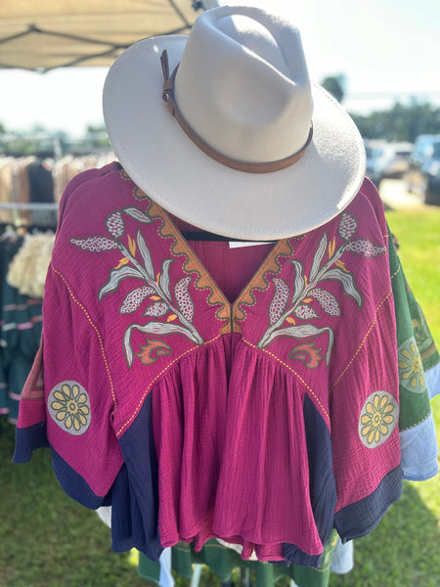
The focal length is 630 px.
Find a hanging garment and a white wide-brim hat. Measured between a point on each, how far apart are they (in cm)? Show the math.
Hanging garment: at (217, 380), depth ≈ 100.4 cm
White wide-brim hat: at (234, 124), depth ≈ 85.7 cm
Offset across the image ≈ 37.0 cm
Depth offset = 100.4 - 85.7 = 14.7 cm
Distance = sqrt(offset across the image^2 + depth offset^2) = sqrt(37.0^2 + 14.7^2) = 39.8 cm
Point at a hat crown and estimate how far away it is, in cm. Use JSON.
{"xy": [245, 85], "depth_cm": 84.1}
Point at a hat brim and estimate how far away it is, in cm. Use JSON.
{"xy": [216, 180], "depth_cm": 88.5}
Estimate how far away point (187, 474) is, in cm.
98.9
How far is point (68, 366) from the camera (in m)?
1.026
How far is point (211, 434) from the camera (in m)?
1.015
